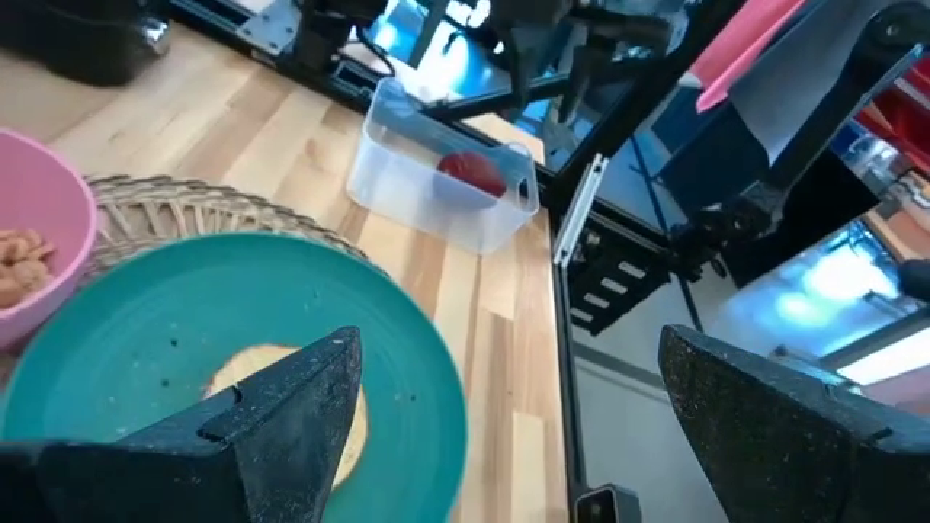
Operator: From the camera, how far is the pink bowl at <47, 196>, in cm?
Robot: Approximately 27.6 cm.
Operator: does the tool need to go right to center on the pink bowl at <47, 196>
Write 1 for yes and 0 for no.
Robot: 0
